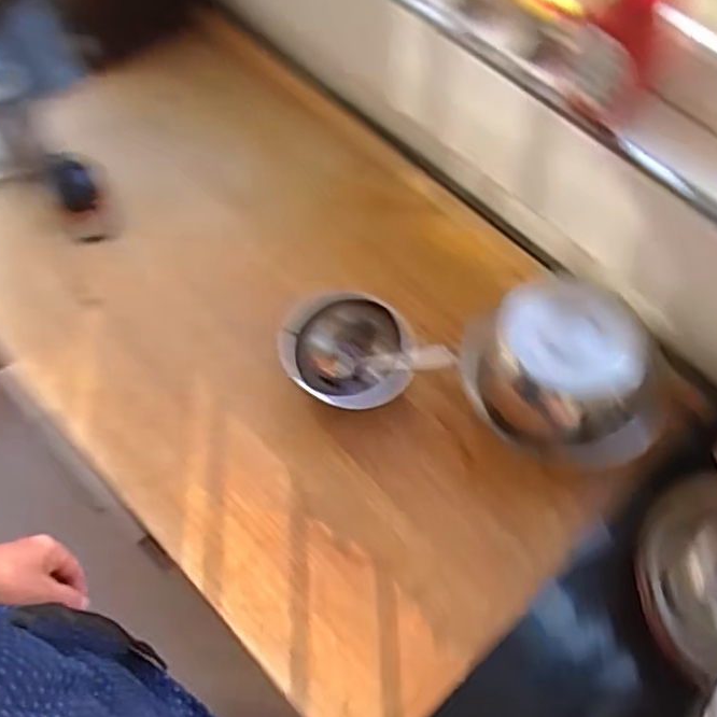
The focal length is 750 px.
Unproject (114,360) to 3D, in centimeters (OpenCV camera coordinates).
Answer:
(-26.0, 0.2, 79.7)

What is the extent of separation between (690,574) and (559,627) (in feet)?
0.90

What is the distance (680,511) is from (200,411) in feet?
1.64

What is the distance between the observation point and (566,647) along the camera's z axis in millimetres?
922

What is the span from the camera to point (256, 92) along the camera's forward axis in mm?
980

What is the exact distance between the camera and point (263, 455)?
785 mm

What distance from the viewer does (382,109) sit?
0.87 meters

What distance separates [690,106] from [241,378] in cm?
50.9

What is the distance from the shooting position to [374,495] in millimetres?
775

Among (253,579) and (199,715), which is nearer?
(199,715)

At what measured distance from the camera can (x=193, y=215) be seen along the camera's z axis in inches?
36.42

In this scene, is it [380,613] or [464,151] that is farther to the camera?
[464,151]

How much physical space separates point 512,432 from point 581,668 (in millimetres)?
351

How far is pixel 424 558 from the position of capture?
29.37 inches

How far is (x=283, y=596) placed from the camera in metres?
0.71

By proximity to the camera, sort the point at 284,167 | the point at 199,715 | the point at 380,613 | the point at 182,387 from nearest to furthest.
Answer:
the point at 199,715
the point at 380,613
the point at 182,387
the point at 284,167

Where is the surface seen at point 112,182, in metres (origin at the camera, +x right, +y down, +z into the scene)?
(-0.305, -0.219, 0.927)

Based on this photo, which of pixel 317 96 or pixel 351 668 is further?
pixel 317 96

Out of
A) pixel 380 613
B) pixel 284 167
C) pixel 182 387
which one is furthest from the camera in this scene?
pixel 284 167

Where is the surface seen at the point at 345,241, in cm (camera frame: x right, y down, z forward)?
(-1.6, -14.1, 90.4)

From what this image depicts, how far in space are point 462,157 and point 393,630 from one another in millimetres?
499

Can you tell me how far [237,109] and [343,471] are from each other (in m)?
0.50

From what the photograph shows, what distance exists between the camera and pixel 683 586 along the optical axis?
2.343 ft
